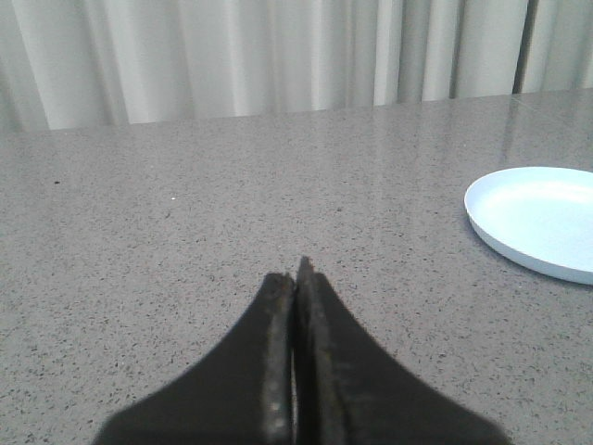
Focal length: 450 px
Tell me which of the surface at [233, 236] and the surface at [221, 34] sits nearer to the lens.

surface at [233, 236]

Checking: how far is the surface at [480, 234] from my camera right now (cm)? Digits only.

40.6

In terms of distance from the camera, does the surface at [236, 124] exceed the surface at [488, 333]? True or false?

True.

